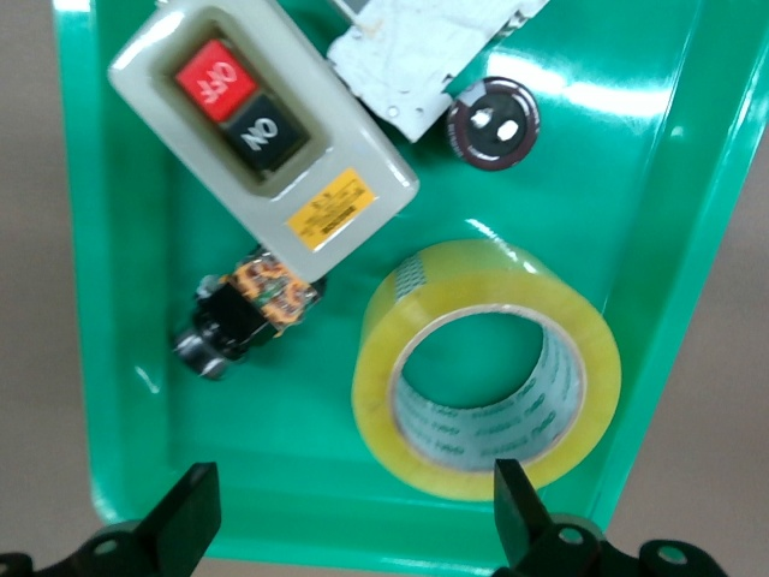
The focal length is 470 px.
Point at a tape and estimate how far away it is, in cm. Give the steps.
Pixel: (434, 445)
Opposite edges: (397, 475), (558, 279)
Apparent span = √((558 - 397)² + (475 - 279)²) = 254 px
Physical span ≈ 11.0 cm
Distance = focal length × physical span / apparent span = 470 × 11.0 / 254 = 20.4 cm
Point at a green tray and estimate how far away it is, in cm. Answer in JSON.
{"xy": [650, 90], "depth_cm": 19.8}
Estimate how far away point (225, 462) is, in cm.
25.9
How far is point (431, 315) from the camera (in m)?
0.18
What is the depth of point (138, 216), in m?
0.20
